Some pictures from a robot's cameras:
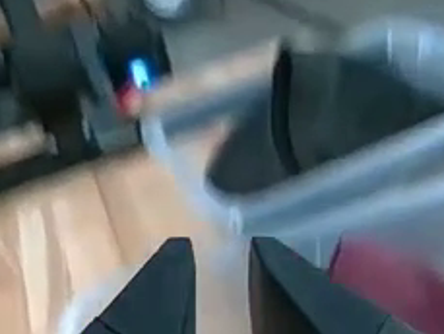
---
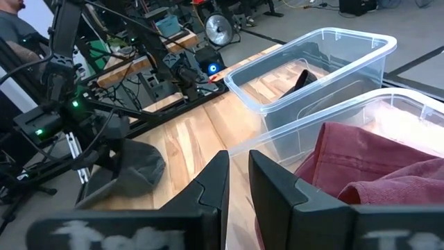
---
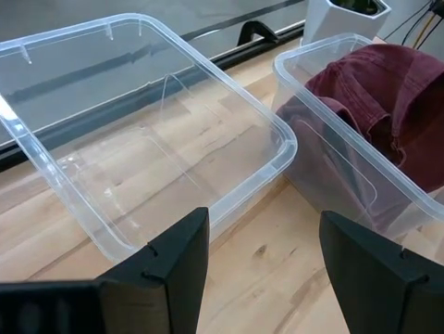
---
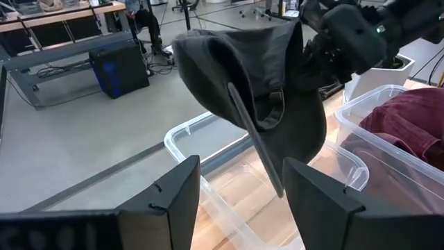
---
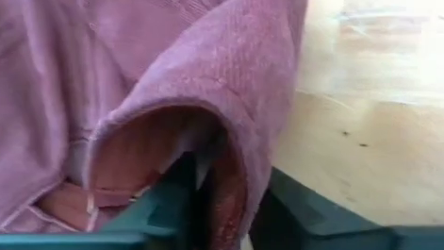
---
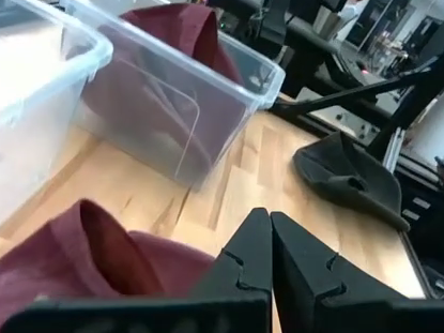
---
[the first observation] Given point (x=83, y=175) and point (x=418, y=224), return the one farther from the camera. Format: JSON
{"value": "point (x=83, y=175)"}
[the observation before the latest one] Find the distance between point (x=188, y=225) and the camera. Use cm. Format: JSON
{"value_cm": 7.3}
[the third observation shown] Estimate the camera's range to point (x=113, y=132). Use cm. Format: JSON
{"value_cm": 42.7}
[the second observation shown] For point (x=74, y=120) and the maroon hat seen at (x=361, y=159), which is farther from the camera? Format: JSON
{"value": "point (x=74, y=120)"}
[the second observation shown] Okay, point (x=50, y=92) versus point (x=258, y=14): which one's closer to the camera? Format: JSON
{"value": "point (x=50, y=92)"}
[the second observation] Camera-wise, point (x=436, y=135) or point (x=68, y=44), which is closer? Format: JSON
{"value": "point (x=436, y=135)"}
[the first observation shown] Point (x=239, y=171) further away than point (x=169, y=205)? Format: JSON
{"value": false}
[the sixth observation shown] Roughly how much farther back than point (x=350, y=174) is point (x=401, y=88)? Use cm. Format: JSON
{"value_cm": 13.5}
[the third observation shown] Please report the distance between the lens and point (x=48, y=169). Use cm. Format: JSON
{"value_cm": 22.3}
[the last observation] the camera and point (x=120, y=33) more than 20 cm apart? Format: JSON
{"value": true}
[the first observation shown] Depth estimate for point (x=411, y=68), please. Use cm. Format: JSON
{"value_cm": 60.2}
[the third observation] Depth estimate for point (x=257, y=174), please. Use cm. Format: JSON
{"value_cm": 23.9}
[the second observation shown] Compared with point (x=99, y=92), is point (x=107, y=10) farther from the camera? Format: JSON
{"value": false}
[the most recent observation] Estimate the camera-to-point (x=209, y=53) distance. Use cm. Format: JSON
{"value_cm": 43.4}
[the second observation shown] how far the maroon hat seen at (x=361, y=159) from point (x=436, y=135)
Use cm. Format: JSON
{"value_cm": 7.4}
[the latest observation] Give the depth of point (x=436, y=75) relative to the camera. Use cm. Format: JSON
{"value_cm": 73.9}
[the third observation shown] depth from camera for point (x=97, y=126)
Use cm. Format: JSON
{"value_cm": 42.2}
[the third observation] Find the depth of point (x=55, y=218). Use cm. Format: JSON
{"value_cm": 34.3}
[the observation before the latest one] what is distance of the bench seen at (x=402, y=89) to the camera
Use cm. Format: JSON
{"value_cm": 10.1}
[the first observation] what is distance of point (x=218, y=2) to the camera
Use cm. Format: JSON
{"value_cm": 419.2}
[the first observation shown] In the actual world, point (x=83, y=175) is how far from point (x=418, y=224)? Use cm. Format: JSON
{"value_cm": 49.9}
